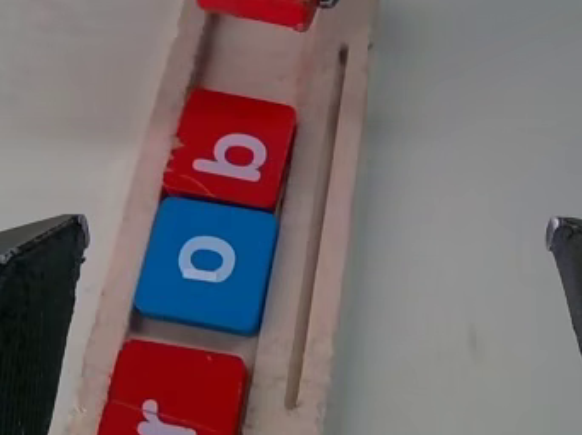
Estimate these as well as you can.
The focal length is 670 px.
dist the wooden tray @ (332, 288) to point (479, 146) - 0.059 m.
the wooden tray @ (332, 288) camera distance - 0.169 m.
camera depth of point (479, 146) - 0.189 m.
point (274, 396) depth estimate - 0.158 m.
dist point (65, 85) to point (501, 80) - 0.129 m.
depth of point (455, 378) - 0.165 m.
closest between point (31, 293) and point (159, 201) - Point (31, 293).
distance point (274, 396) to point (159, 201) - 0.059 m.
